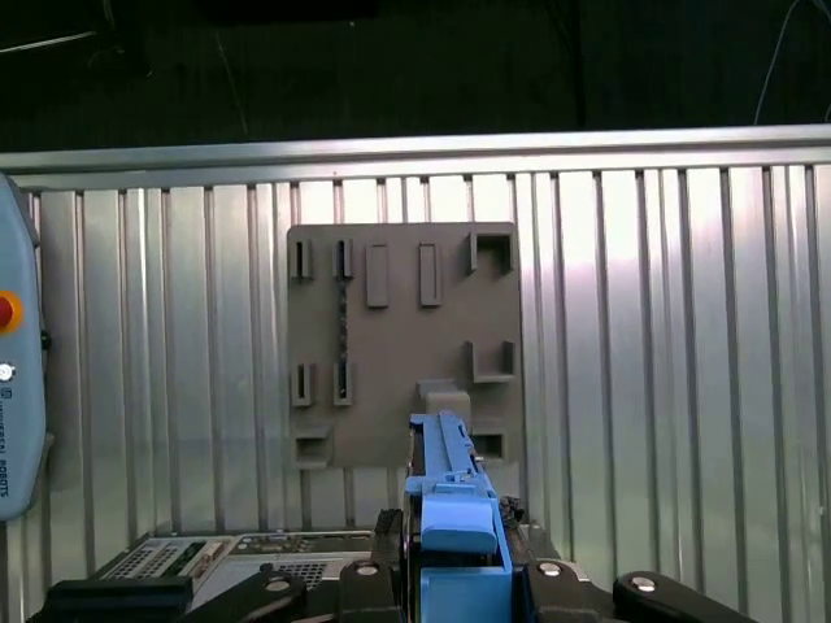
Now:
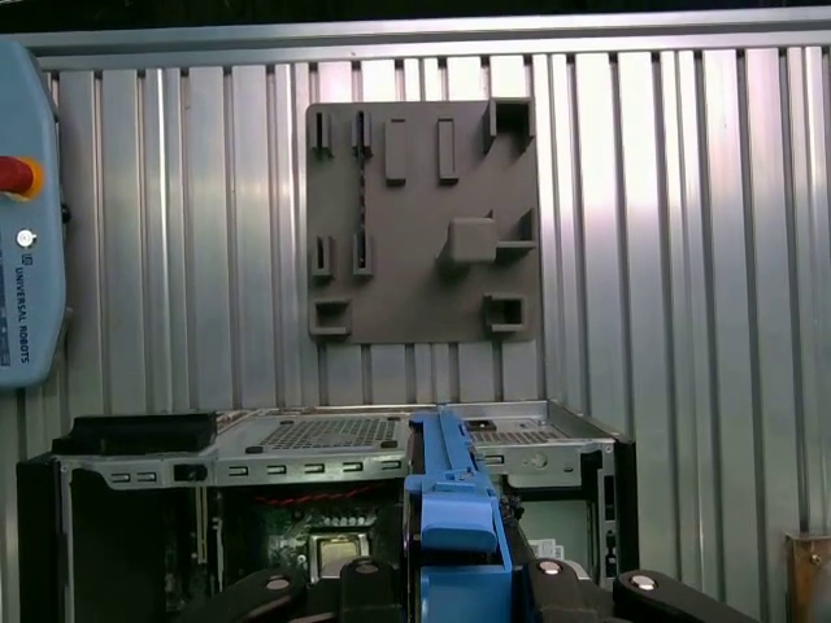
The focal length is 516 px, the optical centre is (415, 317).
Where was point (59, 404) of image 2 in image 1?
[40, 530]
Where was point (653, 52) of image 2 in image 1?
[637, 170]
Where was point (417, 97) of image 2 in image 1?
[399, 218]
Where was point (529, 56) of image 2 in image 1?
[512, 174]
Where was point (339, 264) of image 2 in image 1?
[320, 391]
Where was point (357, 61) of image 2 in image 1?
[339, 180]
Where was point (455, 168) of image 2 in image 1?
[436, 294]
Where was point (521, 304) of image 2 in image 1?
[501, 439]
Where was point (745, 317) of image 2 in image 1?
[728, 437]
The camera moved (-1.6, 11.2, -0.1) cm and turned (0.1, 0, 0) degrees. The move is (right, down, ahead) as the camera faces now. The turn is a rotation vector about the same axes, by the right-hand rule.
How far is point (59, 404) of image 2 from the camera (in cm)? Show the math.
In image 1: (40, 530)
Lens distortion: small
With the camera's turn undone = (40, 530) rotated by (-0.1, 0, 0) degrees = (40, 531)
Disparity in y = 531 - 404 = 127 px
Pixels from centre = 531 - 317 = 214 px
Depth = (focal length * move down - pixels from centre * move ahead) / disparity = (516 * 11.2 - 214 * (-0.1)) / 127 = (5779.2 - (-21.4)) / 127 = 5800.6 / 127 = 45.7 cm
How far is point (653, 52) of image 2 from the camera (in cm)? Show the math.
In image 1: (637, 170)
Lens distortion: small
With the camera's turn undone = (637, 170) rotated by (-0.1, 0, 0) degrees = (637, 171)
Disparity in y = 171 - 52 = 119 px
Pixels from centre = 171 - 317 = -146 px
Depth = (focal length * move down - pixels from centre * move ahead) / disparity = (516 * 11.2 - (-146) * (-0.1)) / 119 = (5779.2 - 14.6) / 119 = 5764.6 / 119 = 48.4 cm
